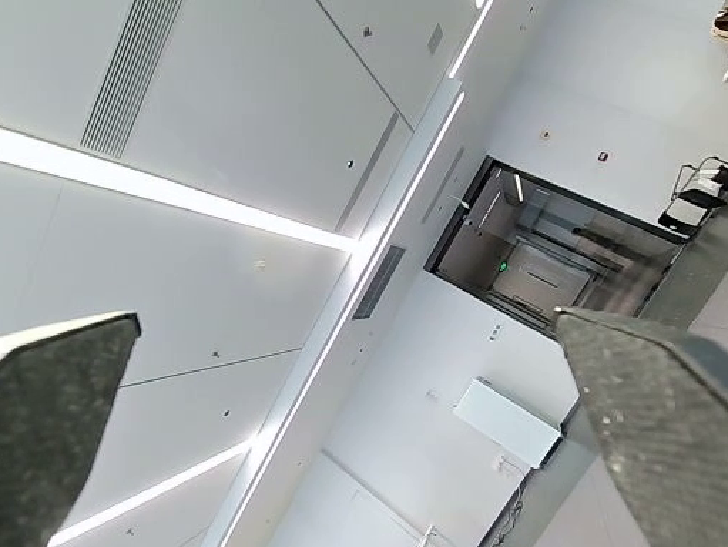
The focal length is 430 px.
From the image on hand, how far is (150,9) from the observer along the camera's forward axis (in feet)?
5.158

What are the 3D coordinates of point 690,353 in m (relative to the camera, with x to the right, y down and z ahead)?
(0.045, 0.011, 0.058)

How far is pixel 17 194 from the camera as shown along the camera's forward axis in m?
1.443

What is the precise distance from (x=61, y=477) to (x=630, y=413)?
88mm

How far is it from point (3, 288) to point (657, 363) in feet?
6.316

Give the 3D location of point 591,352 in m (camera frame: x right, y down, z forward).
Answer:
(0.041, 0.014, 0.076)

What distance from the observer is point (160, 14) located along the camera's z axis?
1606 millimetres

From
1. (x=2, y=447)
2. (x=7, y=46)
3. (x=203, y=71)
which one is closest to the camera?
(x=2, y=447)

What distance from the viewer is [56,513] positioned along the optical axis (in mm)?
61

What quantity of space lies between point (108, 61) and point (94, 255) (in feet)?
2.278

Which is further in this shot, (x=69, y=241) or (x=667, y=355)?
(x=69, y=241)

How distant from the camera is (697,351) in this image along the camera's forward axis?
0.059 meters

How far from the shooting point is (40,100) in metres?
1.417

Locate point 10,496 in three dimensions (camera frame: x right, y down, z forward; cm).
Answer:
(-4.5, 2.9, 5.4)

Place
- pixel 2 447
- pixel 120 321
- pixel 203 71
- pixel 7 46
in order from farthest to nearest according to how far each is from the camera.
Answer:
1. pixel 203 71
2. pixel 7 46
3. pixel 120 321
4. pixel 2 447

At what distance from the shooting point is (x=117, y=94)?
159.6 cm

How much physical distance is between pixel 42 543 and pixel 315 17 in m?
2.440

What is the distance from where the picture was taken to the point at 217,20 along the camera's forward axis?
178.7 cm

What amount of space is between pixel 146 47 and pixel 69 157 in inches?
18.44

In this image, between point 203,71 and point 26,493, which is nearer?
point 26,493

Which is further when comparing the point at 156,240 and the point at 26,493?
the point at 156,240

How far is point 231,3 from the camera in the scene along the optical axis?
5.921ft

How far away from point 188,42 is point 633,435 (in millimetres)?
2013
